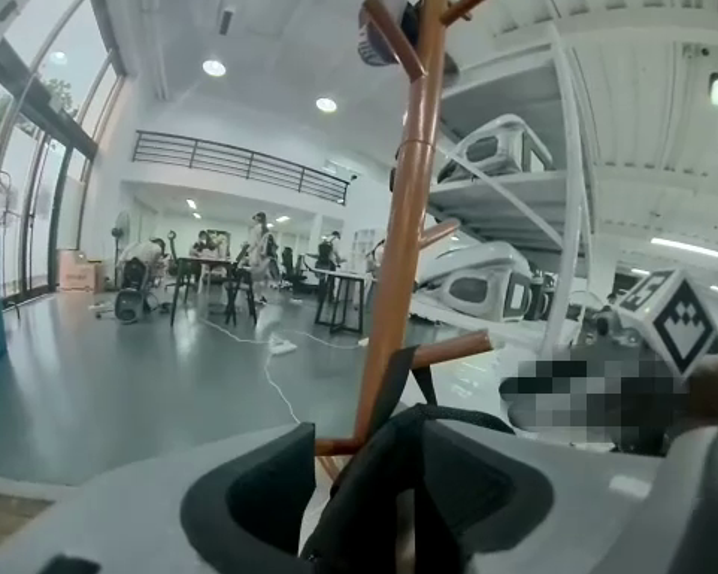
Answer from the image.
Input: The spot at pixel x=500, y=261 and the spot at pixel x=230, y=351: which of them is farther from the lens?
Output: the spot at pixel x=230, y=351
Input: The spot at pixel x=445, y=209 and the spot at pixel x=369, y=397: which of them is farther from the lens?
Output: the spot at pixel x=445, y=209
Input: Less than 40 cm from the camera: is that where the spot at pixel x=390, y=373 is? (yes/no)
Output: yes
